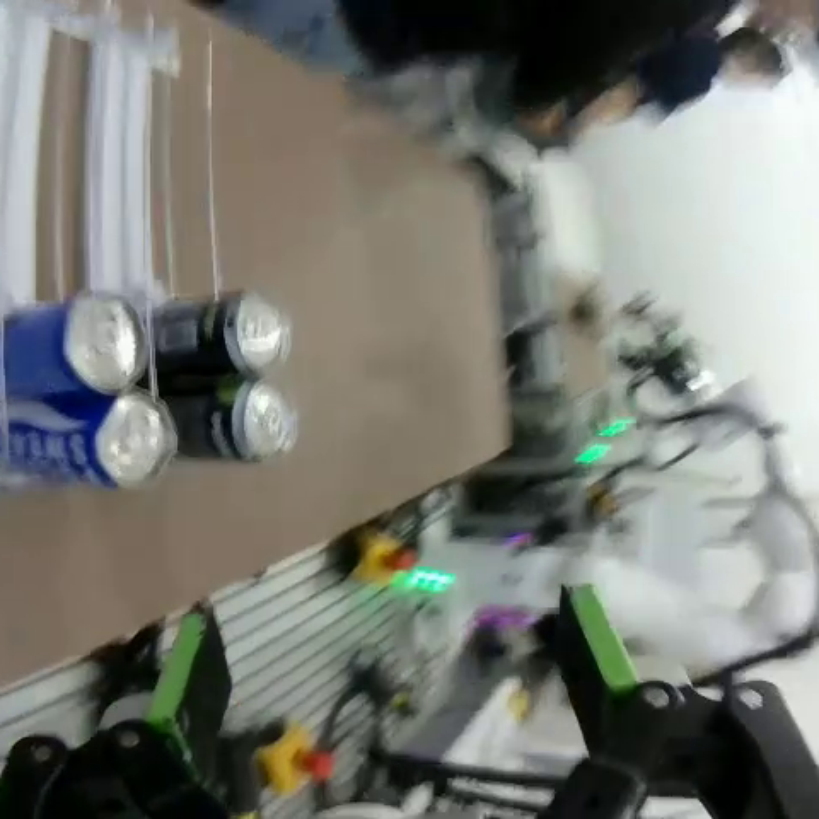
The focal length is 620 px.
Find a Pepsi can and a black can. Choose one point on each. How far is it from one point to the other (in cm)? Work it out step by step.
Pepsi can: pixel (111, 442), depth ≈ 29.4 cm
Black can: pixel (239, 418), depth ≈ 37.7 cm
Gap across the image ≈ 5.1 cm
Depth gap = 37.7 − 29.4 = 8.3 cm
Total distance = √(gap across the image² + depth gap²) = √(5.1² + 8.3²) = 9.7 cm
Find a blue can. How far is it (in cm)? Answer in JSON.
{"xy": [81, 345], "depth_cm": 27.6}
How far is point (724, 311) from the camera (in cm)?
381.9
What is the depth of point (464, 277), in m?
1.100
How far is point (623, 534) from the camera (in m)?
2.853
